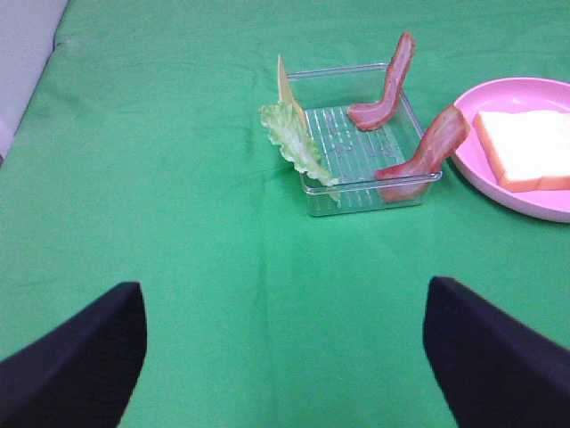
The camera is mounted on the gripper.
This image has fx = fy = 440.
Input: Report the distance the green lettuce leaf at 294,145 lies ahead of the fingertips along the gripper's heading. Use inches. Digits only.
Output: 12.4
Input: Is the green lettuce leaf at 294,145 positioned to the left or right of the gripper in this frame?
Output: right
